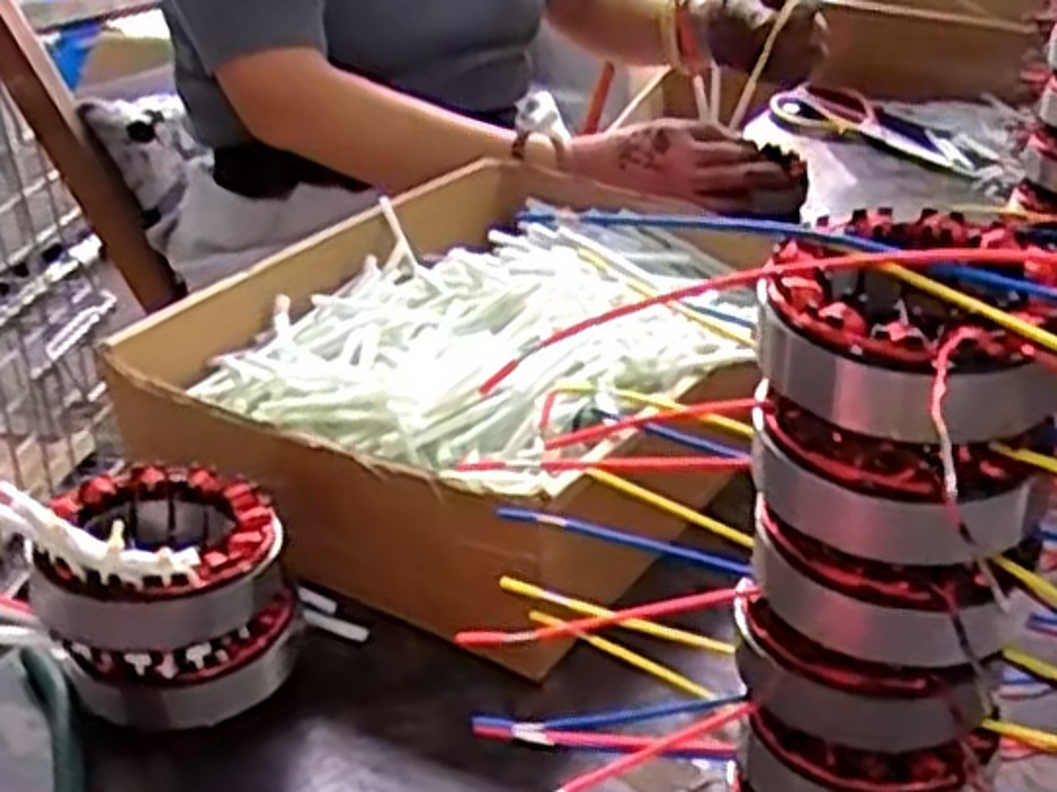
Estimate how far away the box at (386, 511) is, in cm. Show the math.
Opposite edges: (102, 361), (534, 172)
Physical size ≈ 24.0 cm
Size in pixels = sqrt((534 - 102)^2 + (361 - 172)^2) = 472 px
Focal length ≈ 1300 px
Depth = focal length * physical size / size in pixels = 1300 * 24.0 / 472 = 66.1 cm
